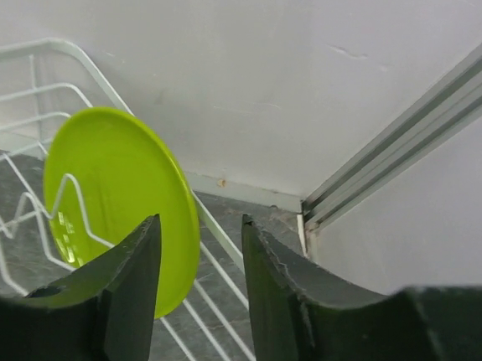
Pushing the lime-green plate located at (106, 149) leftward: does that bring it nearer the image centre?
A: yes
B: no
B
Is it false that the rack located at (35, 100) sits right of the photo's centre?
A: no
B: yes
B
